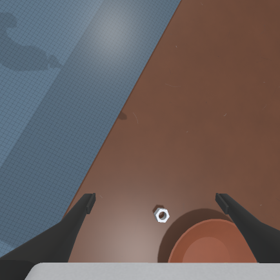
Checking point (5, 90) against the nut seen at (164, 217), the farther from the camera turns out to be point (5, 90).
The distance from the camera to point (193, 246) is 32 cm.
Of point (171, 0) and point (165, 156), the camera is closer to point (165, 156).
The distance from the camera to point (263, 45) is 40 cm.
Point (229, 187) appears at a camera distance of 35 cm.
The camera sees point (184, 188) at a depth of 33 cm.
